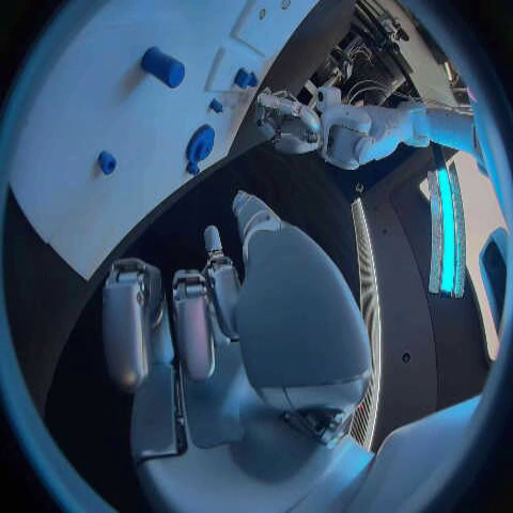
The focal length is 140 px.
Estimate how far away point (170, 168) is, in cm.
19.2
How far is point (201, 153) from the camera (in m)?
0.215
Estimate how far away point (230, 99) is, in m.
0.193
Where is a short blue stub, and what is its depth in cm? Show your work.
Pixel: (200, 144)
Endpoints: (187, 167), (211, 128)
Size in the image = √((211 − 187)² + (167 − 128)²) = 46 px
Actual size ≈ 7.2 cm
Depth = focal length × actual size / size in the image = 140 × 7.2 / 46 = 21.9 cm
